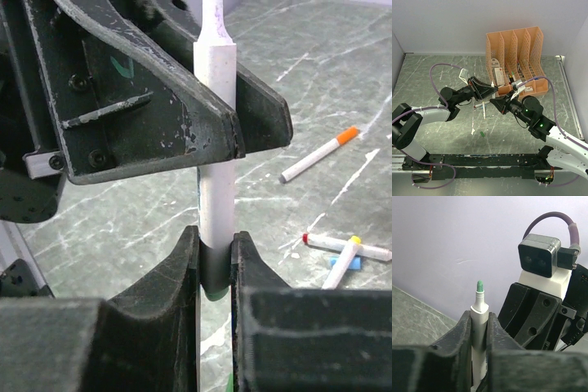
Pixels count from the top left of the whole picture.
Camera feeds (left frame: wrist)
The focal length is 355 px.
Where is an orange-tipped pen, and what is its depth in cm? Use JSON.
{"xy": [317, 155], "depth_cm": 46.9}
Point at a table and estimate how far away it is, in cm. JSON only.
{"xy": [391, 74], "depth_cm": 51.8}
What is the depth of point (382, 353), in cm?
3.1
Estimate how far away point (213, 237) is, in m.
0.123
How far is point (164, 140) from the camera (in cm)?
11.2
